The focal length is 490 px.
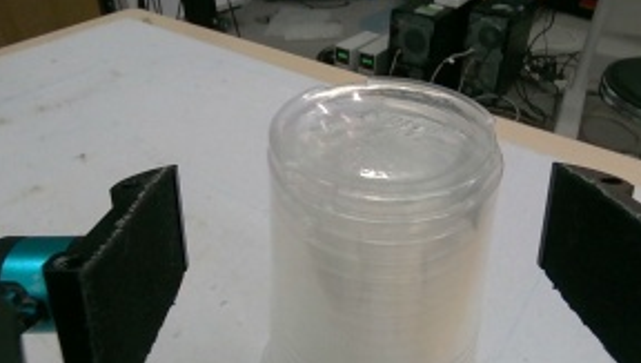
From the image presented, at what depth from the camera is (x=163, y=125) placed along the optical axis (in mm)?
465

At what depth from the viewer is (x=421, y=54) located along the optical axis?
5.391ft

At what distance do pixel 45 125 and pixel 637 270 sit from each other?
512 mm

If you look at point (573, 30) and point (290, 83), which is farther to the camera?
point (573, 30)

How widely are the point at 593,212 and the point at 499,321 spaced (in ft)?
0.72

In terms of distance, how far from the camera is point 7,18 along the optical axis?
1713 mm

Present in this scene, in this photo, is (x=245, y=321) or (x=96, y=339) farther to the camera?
(x=245, y=321)

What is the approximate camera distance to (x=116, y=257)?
2.84 inches

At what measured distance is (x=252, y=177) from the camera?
15.67 inches

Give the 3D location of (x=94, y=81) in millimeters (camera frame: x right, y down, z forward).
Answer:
(-259, -115, 546)

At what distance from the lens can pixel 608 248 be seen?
8.2 centimetres

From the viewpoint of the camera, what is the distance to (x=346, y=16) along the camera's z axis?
2.66 meters

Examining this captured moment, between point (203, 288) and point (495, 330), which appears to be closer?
point (495, 330)

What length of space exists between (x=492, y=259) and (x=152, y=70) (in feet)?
1.44

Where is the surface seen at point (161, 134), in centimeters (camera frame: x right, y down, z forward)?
(-15.0, -4.4, 45.3)

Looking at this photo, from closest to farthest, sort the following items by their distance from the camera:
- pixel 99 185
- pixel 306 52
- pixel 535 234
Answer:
pixel 535 234
pixel 99 185
pixel 306 52

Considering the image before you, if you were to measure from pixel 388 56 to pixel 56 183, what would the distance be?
4.896 feet

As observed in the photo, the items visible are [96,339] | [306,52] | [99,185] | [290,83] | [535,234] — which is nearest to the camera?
[96,339]

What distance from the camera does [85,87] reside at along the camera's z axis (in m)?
0.53

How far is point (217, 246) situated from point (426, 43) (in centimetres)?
144.3

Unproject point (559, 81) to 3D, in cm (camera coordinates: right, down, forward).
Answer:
(96.0, -40.3, 194.5)

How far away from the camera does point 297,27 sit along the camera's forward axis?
99.89 inches

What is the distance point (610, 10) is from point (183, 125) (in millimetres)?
1585
